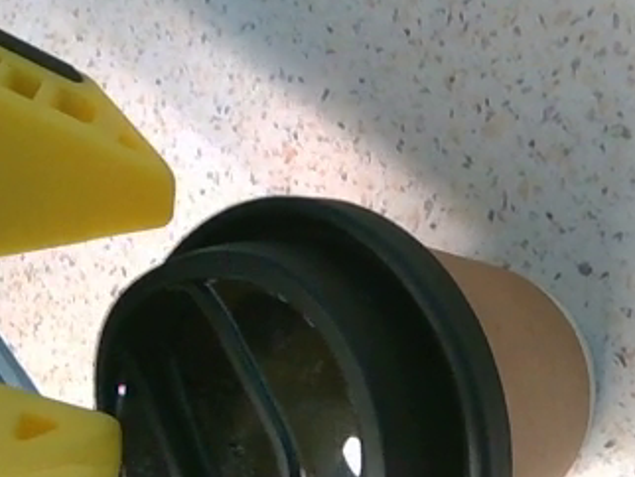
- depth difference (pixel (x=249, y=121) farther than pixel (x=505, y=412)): 6 inches.
